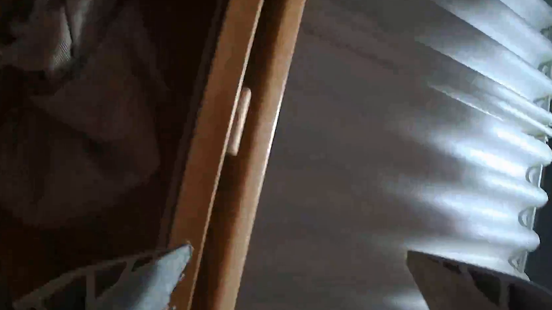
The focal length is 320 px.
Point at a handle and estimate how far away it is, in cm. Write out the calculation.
Pixel: (242, 120)
Opposite edges: (230, 155), (247, 88)
Apparent size = √((247 - 230)² + (155 - 88)²) = 69 px
Actual size ≈ 4.2 cm
Distance from the camera = focal length · actual size / apparent size = 320 · 4.2 / 69 = 19.5 cm
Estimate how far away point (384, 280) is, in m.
1.246
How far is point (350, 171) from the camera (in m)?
1.173
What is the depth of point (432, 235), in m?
1.339
